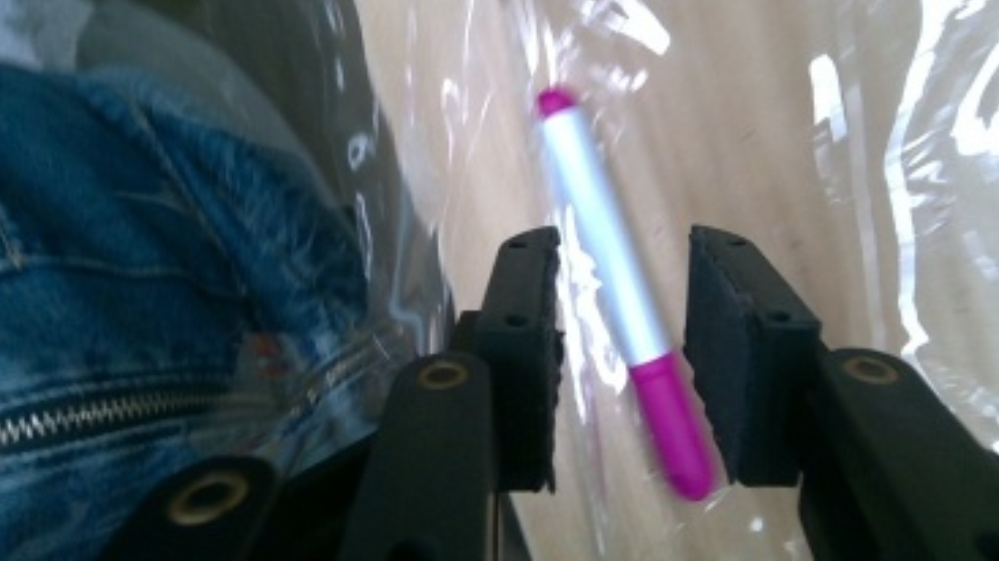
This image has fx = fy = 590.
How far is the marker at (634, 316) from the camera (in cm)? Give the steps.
Real size ≈ 13.8 cm
Opposite edges: (550, 92), (703, 497)
Size in pixels = √((703 − 550)² + (497 − 92)²) = 433 px
Depth = focal length × real size ÷ size in pixels = 590 × 13.8 ÷ 433 = 18.8 cm
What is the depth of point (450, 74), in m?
0.203
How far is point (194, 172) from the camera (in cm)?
27.0
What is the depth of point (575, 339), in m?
0.199
